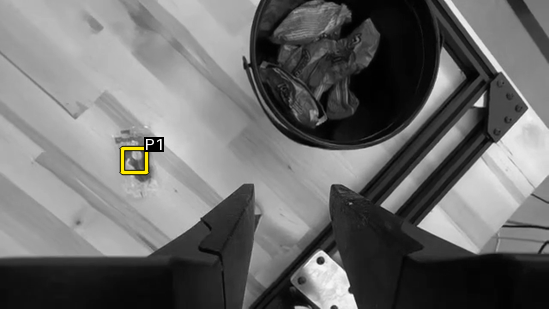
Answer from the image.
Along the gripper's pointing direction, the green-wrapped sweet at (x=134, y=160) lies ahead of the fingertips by 0.17 m.
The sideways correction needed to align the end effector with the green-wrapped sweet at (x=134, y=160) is 0.15 m left.
